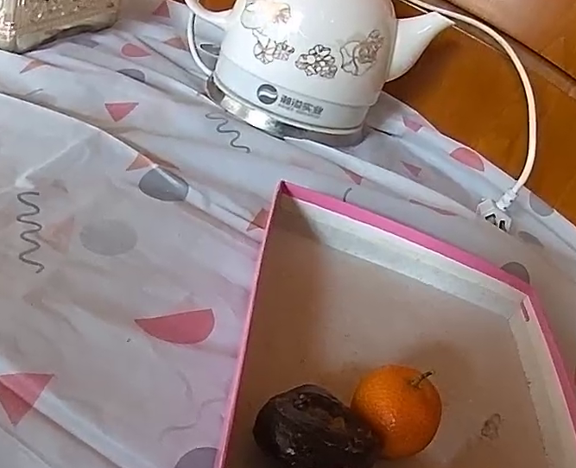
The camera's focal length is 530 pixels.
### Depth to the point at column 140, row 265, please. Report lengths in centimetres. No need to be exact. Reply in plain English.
From the viewpoint of this photo, the point at column 140, row 265 is 26 cm away.

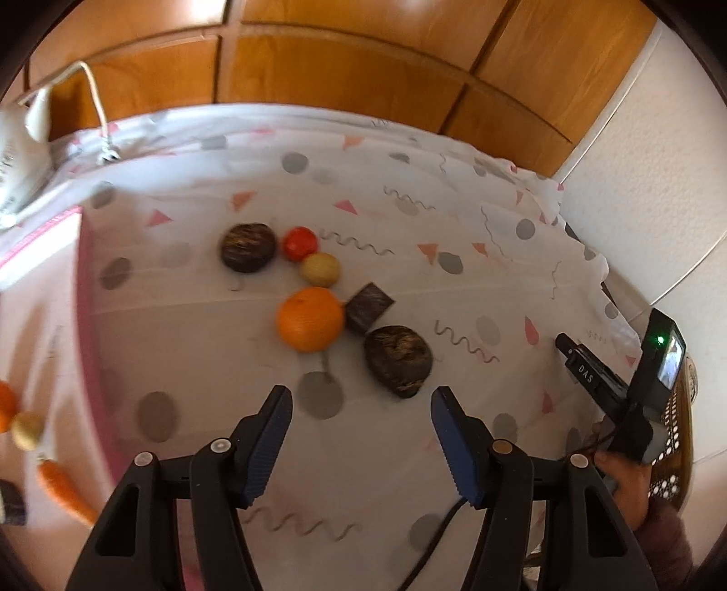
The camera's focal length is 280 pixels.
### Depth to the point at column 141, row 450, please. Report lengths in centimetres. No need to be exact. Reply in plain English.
From the viewpoint of this photo, the point at column 141, row 450 is 11 cm away.

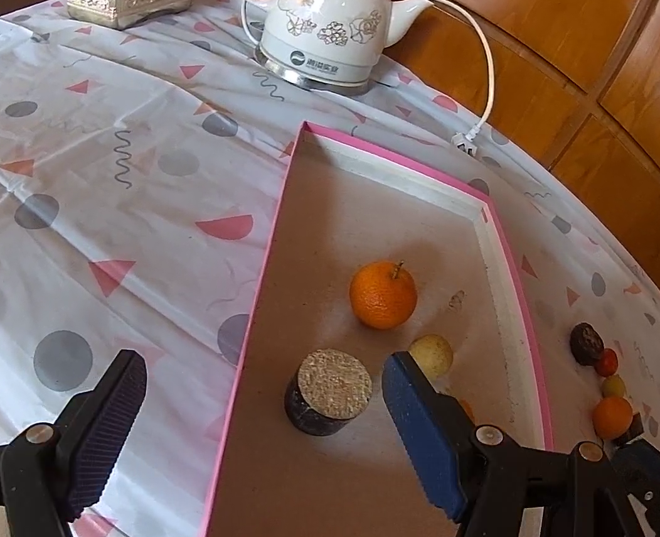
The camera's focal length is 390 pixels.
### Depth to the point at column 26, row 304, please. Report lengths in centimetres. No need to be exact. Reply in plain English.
From the viewpoint of this photo, the point at column 26, row 304 is 15 cm away.

